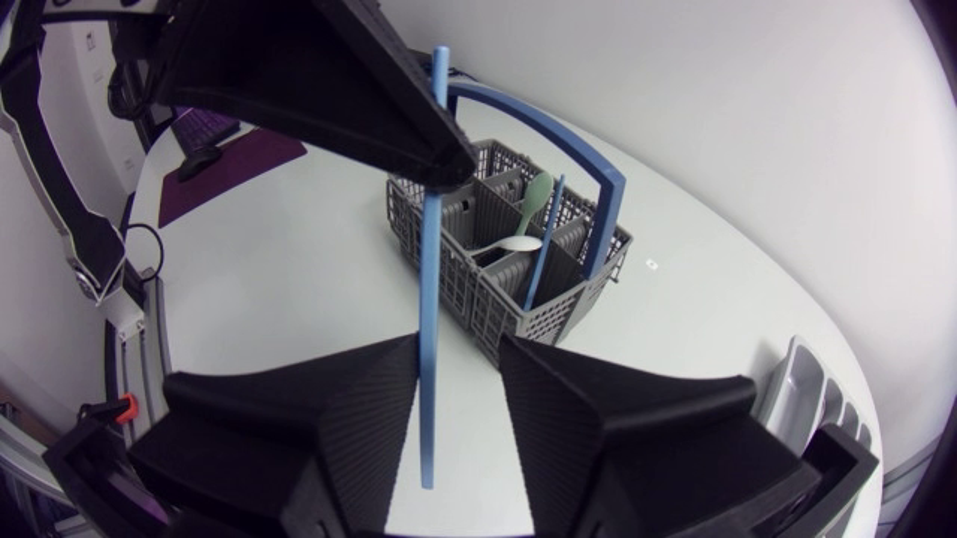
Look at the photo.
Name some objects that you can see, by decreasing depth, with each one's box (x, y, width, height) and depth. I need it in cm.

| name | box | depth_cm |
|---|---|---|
| black keyboard | [170, 108, 71, 47] | 69.5 |
| purple mat | [159, 129, 148, 98] | 62.0 |
| black computer mouse | [178, 146, 45, 36] | 56.0 |
| white spoon | [467, 235, 76, 21] | 29.3 |
| green spoon | [514, 172, 39, 64] | 27.6 |
| gray cutlery basket | [387, 140, 244, 225] | 25.3 |

